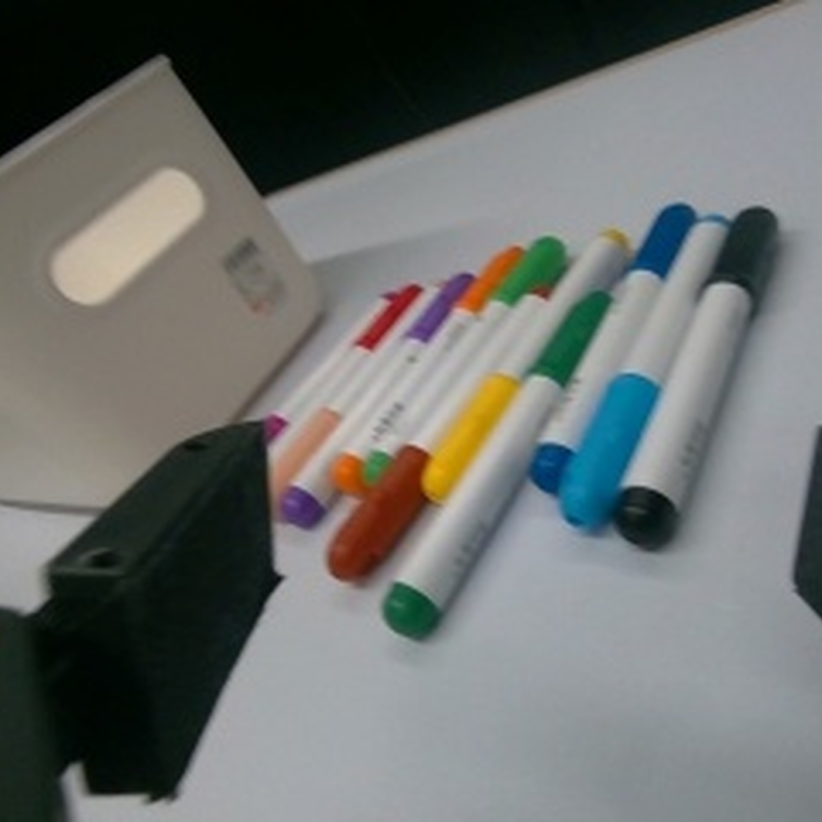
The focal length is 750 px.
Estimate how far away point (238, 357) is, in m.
0.369
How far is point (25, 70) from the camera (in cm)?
75.7
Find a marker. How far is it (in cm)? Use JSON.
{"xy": [666, 460], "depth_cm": 18.7}
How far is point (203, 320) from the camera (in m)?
0.354
